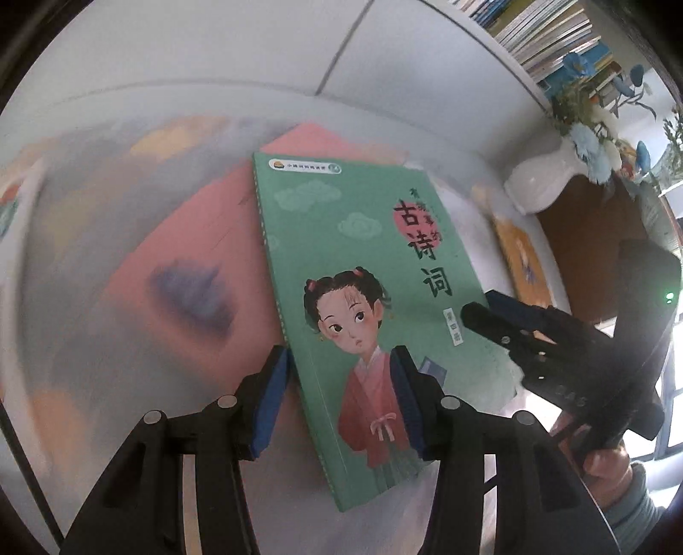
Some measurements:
the depth at the pink book at 205,222? [centimeters] A rough figure will do. Leave out the unit. 13
Which of the green book at 363,278 or point 410,169 is the shorter distance from the camera? green book at 363,278
Measure the green book at 363,278 to the pink book at 205,222, straight line. [centimeters] A rough figure will do. Leave out the unit. 10
How far apart, point to point, are point 218,346 and point 405,366? [centimeters] A rough figure will do. Leave out the unit. 9
What's the straight distance from point 250,464 over to point 268,375? [centimeters] A rough figure will do. Leave out the unit. 6
